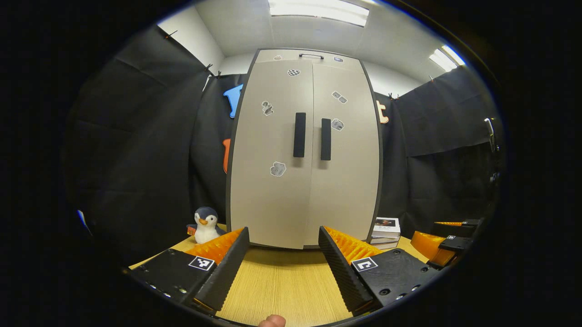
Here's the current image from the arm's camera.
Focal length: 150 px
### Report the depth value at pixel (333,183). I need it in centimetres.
39.7

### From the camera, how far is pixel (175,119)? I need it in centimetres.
62.7

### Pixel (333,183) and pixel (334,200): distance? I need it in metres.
0.059

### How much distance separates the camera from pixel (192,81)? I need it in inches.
26.5

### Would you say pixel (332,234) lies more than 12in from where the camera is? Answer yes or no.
No.

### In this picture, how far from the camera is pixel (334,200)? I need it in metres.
0.398

